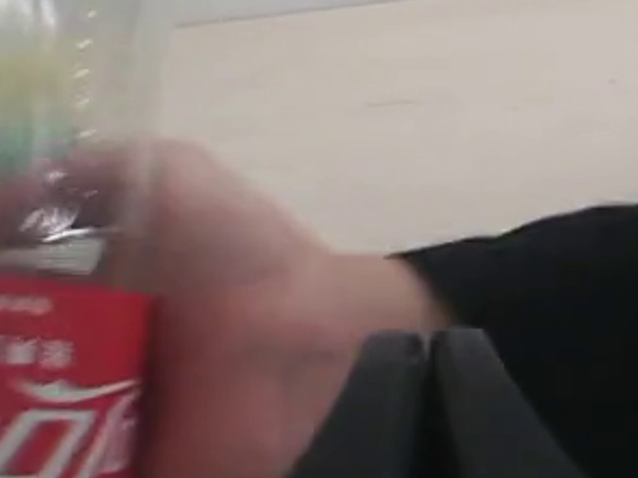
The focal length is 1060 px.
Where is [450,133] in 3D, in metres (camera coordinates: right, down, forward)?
(0.068, -0.054, 0.544)

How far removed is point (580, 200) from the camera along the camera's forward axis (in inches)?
18.78

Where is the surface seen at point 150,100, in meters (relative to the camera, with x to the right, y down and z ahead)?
(-0.098, -0.081, 0.630)

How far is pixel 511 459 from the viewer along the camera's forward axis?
8.9cm

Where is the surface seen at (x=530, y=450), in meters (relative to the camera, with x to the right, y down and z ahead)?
(0.018, 0.018, 0.091)

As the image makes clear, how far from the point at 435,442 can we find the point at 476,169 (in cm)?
41.7

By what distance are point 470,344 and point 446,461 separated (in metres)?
0.02

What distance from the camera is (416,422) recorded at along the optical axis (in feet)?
0.32

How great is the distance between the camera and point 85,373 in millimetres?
158

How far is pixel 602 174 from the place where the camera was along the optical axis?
0.49 m

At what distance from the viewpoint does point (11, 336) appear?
15.3 cm

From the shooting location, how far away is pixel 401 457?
0.298 feet

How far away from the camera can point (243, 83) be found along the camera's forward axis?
62.9cm

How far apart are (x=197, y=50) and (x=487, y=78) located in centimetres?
19.6

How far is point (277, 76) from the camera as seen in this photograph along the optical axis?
630mm
